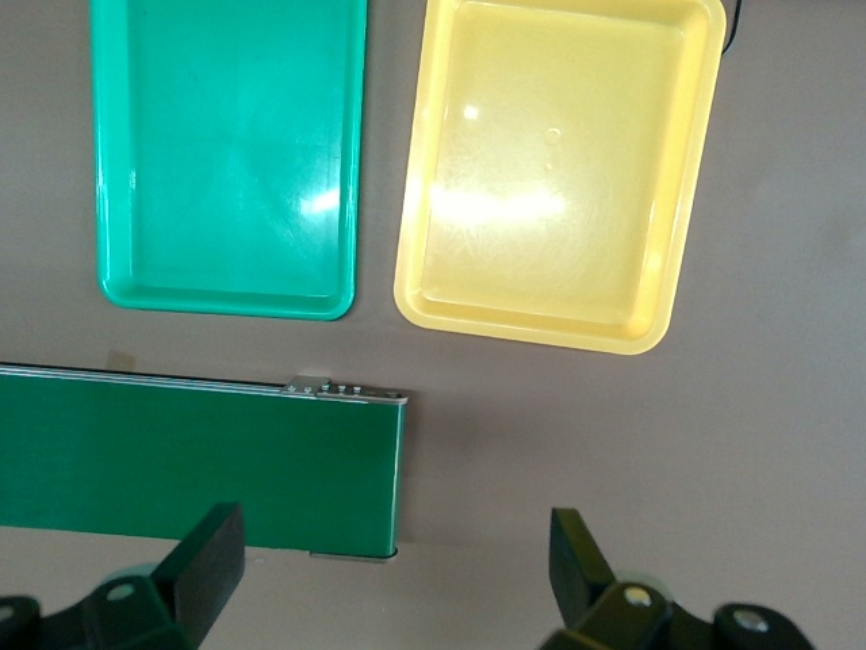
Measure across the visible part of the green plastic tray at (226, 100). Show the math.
Actual span ~ 25.0 cm
Opposite edges: (96, 159), (357, 159)
Span in the image = 357 - 96 = 261 px
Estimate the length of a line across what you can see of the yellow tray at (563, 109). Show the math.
Actual span ~ 26.3 cm
Opposite edges: (412, 145), (695, 180)
Span in the image = sqrt((695 - 412)**2 + (180 - 145)**2) = 285 px
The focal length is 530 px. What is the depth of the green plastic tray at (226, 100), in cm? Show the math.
Depth = focal length * actual span / span in the image = 530 * 25.0 / 261 = 50.8 cm
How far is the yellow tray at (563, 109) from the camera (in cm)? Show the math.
Depth = focal length * actual span / span in the image = 530 * 26.3 / 285 = 48.9 cm
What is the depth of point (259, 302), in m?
0.516
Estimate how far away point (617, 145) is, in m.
0.500
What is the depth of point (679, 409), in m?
0.536
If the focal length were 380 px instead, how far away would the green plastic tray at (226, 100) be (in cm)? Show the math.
Depth = focal length * actual span / span in the image = 380 * 25.0 / 261 = 36.4 cm
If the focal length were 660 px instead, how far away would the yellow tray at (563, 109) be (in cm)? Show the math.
Depth = focal length * actual span / span in the image = 660 * 26.3 / 285 = 60.9 cm
